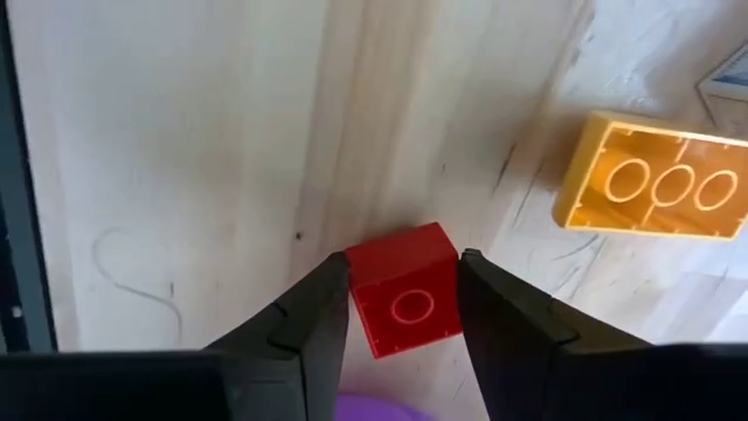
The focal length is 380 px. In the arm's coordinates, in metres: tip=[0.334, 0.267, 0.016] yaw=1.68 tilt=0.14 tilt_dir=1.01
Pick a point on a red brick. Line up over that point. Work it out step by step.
Red brick: at (406, 290)
Spot straight below the gripper: (408, 271)
Offset right in the picture: about -0.002 m
Offset up in the picture: about -0.002 m
Picture right, in the arm's axes = (cos(yaw), sin(yaw)) = (cos(1.68), sin(1.68)) = (-0.109, 0.994)
Picture up, in the arm's axes = (-sin(yaw), cos(yaw)) = (-0.994, -0.109)
Move = offset right * picture right + offset up * picture up = -0.002 * (-0.109, 0.994) + (-0.002) * (-0.994, -0.109) = (0.002, -0.002) m
Target = tip + move = (0.334, 0.267) + (0.002, -0.002) = (0.336, 0.265) m
Length of the move = sqrt(0.002^2 + (-0.002)^2) = 0.003 m
Lined up to begin with (within 0.02 m)? 0.003 < 0.02, so yes
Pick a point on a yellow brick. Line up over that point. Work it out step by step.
Yellow brick: at (655, 173)
Spot straight below the gripper: (408, 271)
Offset right in the picture: about 0.071 m
Offset up in the picture: about 0.025 m
Picture right, in the arm's axes = (cos(yaw), sin(yaw)) = (cos(1.68), sin(1.68)) = (-0.109, 0.994)
Picture up, in the arm's axes = (-sin(yaw), cos(yaw)) = (-0.994, -0.109)
Move = offset right * picture right + offset up * picture up = 0.071 * (-0.109, 0.994) + 0.025 * (-0.994, -0.109) = (-0.033, 0.068) m
Target = tip + move = (0.334, 0.267) + (-0.033, 0.068) = (0.301, 0.335) m
Length of the move = sqrt((-0.033)^2 + 0.068^2) = 0.076 m
Lined up to begin with (within 0.02 m)? 0.076 >= 0.02, so no
